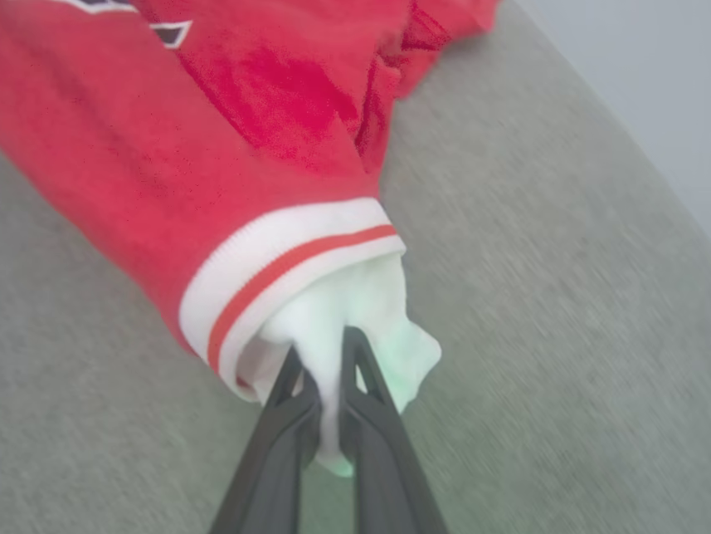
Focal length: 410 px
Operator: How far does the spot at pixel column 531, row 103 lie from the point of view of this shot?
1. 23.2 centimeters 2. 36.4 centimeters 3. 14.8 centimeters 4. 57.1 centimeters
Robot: 1
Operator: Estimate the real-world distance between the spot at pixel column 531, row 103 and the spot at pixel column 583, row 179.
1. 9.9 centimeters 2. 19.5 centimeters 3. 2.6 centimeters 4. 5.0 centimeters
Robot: 4
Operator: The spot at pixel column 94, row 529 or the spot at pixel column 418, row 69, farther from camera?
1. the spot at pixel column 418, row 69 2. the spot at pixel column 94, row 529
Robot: 1
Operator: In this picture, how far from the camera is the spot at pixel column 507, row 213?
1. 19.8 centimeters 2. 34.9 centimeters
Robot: 1
